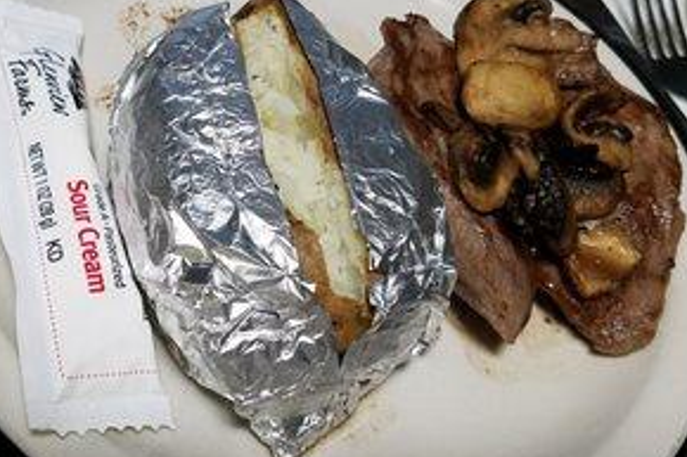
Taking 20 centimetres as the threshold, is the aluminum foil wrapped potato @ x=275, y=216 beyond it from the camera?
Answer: Yes.
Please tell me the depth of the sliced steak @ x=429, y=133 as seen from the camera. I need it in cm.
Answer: 40.7 centimetres.
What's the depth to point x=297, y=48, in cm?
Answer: 39.6 centimetres.
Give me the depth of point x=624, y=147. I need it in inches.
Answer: 15.6 inches.
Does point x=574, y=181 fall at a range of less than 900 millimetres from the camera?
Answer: Yes.
